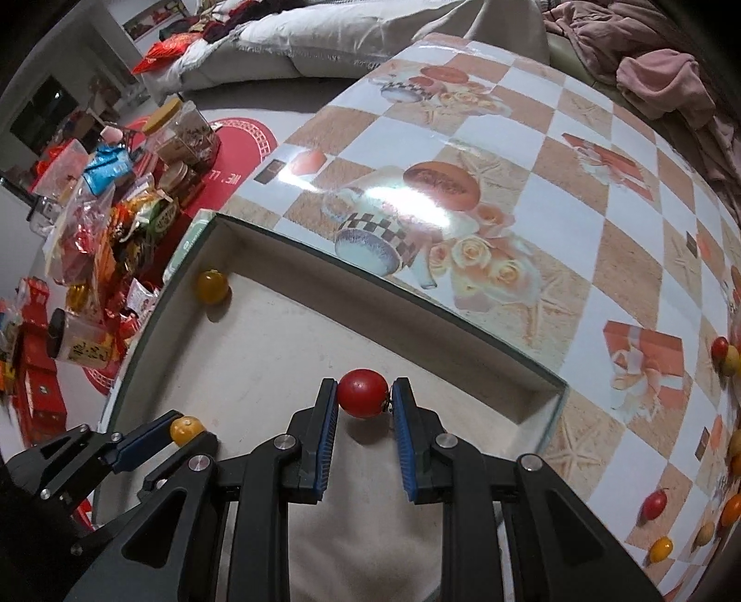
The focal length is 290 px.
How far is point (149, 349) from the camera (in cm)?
14.4
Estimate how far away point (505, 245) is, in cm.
15.0
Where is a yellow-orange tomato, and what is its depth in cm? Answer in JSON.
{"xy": [184, 429], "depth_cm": 12.8}
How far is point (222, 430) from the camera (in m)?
0.14
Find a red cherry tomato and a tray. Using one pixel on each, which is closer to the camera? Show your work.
Red cherry tomato: at (361, 389), depth ≈ 11.4 cm
Tray: at (304, 316), depth ≈ 15.6 cm
Compare the depths: 11.4 < 15.6
Closer: red cherry tomato
